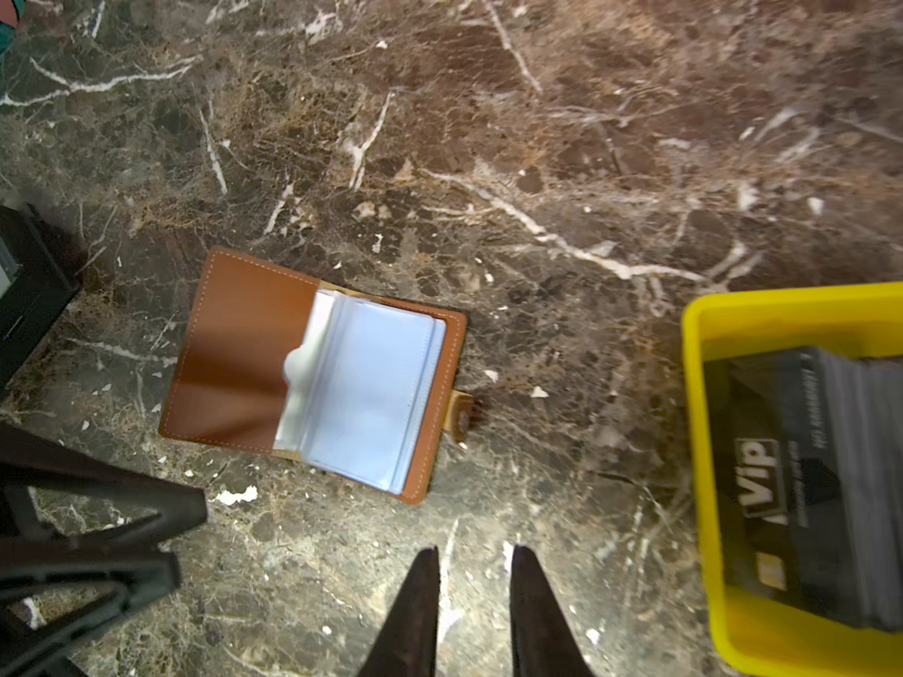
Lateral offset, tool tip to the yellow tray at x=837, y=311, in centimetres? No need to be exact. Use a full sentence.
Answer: The lateral move that lines the hand up with the yellow tray at x=837, y=311 is 15 cm to the right.
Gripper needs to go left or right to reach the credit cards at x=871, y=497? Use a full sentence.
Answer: Relative to the end effector, the credit cards at x=871, y=497 falls on the right.
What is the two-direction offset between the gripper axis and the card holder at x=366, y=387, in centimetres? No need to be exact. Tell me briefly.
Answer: You'd move 6 cm to the left and 3 cm down.
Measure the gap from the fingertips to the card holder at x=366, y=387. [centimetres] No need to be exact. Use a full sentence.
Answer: The card holder at x=366, y=387 lies roughly 15 cm from the fingertips.
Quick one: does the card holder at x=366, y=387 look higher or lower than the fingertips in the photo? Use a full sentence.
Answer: The card holder at x=366, y=387 is higher in the photo.
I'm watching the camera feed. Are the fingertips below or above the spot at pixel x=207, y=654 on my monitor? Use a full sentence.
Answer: The fingertips appear above the spot at pixel x=207, y=654 in the frame.
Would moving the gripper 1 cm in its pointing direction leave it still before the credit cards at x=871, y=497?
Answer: yes
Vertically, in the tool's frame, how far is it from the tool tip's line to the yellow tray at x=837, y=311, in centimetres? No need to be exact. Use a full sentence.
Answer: To bring the jaws onto the yellow tray at x=837, y=311 vertically in the wrist view, the gripper should travel 3 cm up.
